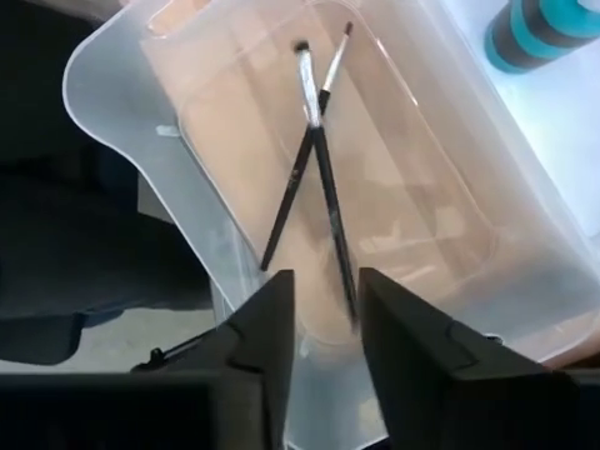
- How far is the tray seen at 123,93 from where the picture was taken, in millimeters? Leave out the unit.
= 184
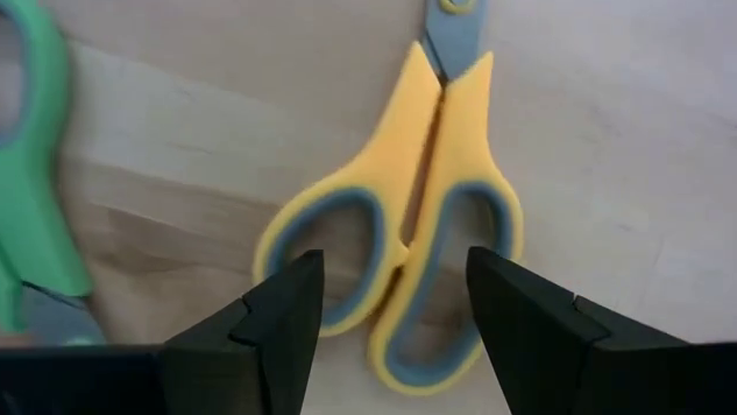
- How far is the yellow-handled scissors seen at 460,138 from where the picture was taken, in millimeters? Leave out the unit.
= 111
